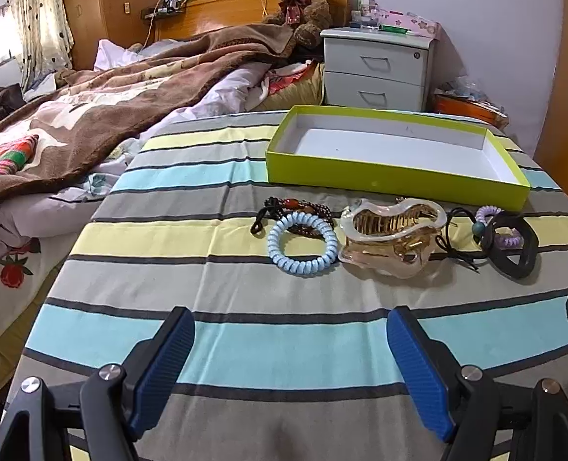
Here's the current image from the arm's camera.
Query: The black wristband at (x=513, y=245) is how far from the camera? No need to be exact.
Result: 21 centimeters
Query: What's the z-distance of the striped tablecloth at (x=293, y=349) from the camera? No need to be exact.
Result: 17 centimeters
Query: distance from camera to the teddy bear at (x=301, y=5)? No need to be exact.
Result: 103 centimeters
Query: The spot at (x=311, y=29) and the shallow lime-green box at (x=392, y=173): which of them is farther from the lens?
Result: the spot at (x=311, y=29)
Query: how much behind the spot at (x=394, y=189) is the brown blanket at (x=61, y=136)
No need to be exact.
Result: 41 centimeters
